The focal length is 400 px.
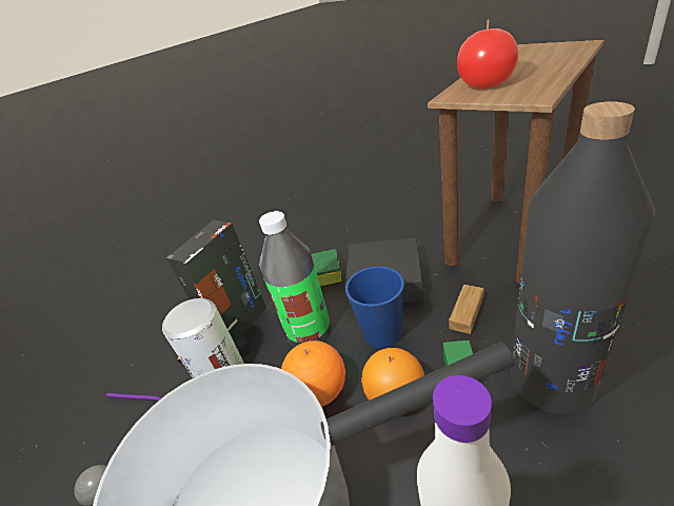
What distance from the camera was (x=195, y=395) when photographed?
16.59 inches

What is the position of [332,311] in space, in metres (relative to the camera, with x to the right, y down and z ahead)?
(-0.007, 0.090, 0.619)

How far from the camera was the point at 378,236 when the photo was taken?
755 millimetres

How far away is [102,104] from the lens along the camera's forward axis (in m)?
2.33

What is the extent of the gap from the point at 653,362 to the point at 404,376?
28.8 cm

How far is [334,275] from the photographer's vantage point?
2.166 ft

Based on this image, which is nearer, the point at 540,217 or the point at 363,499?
the point at 540,217

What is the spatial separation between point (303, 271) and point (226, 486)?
0.816ft

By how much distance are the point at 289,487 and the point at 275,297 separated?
0.21 meters

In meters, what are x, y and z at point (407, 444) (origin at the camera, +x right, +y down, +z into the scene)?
(0.076, 0.207, 0.435)

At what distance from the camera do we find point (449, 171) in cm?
55.4

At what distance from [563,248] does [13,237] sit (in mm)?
1279

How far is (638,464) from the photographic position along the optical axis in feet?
1.24

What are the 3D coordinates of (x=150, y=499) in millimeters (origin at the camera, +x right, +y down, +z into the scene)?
(-184, 241, 395)

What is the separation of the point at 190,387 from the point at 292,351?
121 millimetres

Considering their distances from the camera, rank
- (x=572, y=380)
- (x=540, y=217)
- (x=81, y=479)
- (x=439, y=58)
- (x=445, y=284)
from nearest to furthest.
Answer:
(x=540, y=217)
(x=572, y=380)
(x=81, y=479)
(x=445, y=284)
(x=439, y=58)

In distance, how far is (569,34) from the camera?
1649 mm

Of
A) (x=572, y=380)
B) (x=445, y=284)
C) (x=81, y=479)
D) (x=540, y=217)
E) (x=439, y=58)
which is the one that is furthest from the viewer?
(x=439, y=58)

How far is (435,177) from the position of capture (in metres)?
0.90

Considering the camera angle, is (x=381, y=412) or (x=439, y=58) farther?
(x=439, y=58)

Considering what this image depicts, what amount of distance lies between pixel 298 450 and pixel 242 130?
4.026ft

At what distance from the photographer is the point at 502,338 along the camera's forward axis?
520 mm
